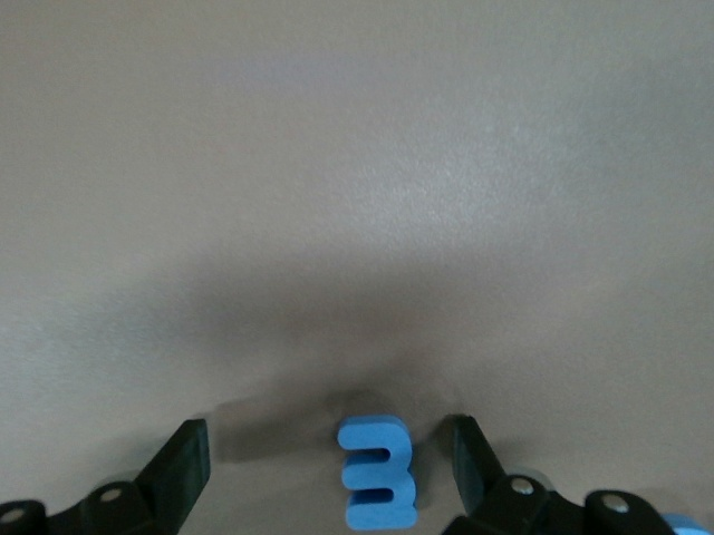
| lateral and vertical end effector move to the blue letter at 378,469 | Right 1.7 centimeters / down 0.5 centimeters |
